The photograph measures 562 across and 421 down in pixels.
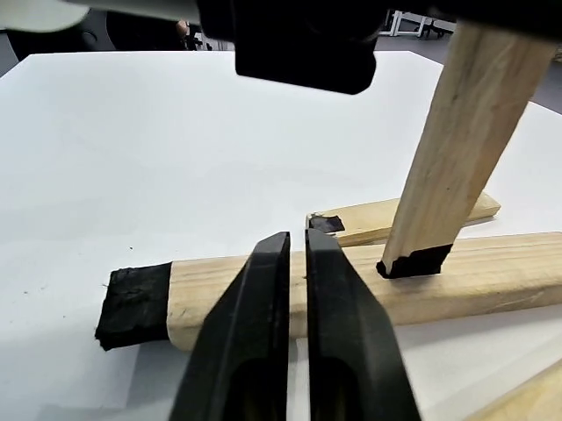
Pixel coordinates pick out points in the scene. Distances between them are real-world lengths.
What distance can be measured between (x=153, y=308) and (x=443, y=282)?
0.12 m

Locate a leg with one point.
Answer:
(206, 294)

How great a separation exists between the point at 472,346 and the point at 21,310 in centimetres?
20.8

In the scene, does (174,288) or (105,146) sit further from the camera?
(105,146)

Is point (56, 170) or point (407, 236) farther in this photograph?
point (56, 170)

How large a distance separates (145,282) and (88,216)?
94 millimetres

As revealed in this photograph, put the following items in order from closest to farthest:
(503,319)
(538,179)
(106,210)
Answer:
(503,319)
(106,210)
(538,179)

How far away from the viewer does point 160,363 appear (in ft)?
0.36

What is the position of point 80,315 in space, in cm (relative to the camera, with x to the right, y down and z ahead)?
(-9.8, 4.2, 12.3)

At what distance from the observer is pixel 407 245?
0.11 meters

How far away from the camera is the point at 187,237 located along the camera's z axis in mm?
162

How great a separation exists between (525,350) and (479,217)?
3.51 inches

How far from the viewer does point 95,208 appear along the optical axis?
17.6cm

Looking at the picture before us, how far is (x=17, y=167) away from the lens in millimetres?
204

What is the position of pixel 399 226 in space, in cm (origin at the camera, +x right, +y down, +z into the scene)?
(4.2, 0.1, 10.5)

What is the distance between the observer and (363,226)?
155mm

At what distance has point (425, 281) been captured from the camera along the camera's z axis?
0.391 feet

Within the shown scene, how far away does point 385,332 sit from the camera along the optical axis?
0.06 meters
